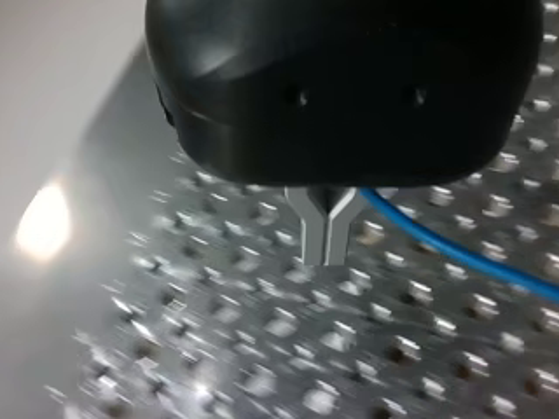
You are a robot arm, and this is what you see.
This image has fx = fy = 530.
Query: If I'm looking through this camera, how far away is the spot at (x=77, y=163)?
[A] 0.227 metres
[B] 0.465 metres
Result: [A] 0.227 metres
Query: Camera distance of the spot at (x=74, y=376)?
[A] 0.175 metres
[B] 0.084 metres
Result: [A] 0.175 metres
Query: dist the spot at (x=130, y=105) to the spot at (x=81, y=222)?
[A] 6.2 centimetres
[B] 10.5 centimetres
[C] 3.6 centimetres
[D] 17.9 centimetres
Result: [A] 6.2 centimetres
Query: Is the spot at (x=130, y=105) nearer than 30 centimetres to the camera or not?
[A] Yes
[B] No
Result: [A] Yes
